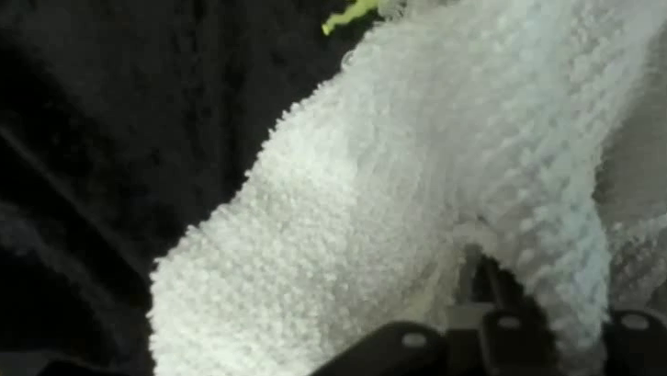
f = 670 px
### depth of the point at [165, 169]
21.8 cm

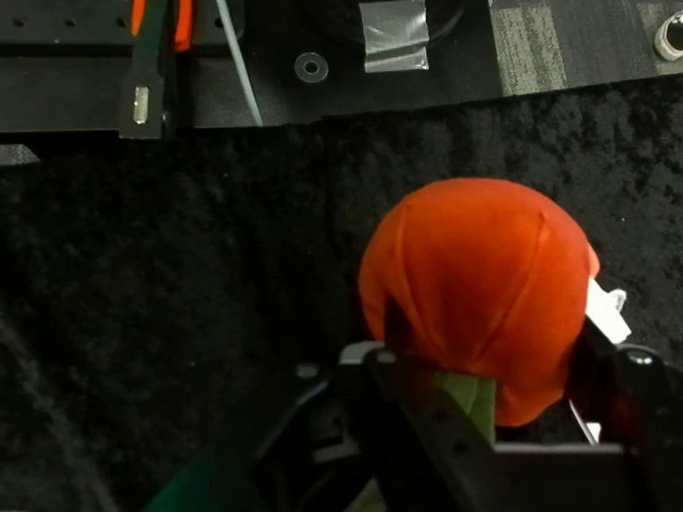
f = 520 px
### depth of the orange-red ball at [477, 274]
13.4 cm

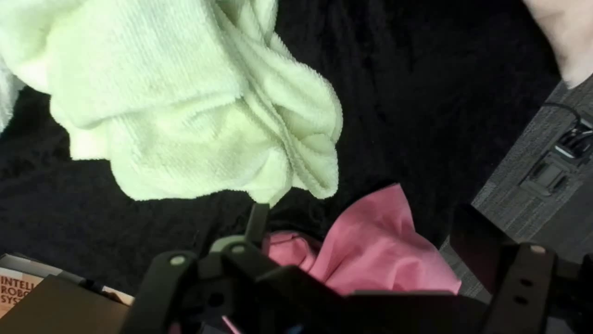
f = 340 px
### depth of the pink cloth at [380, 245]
24.7 cm

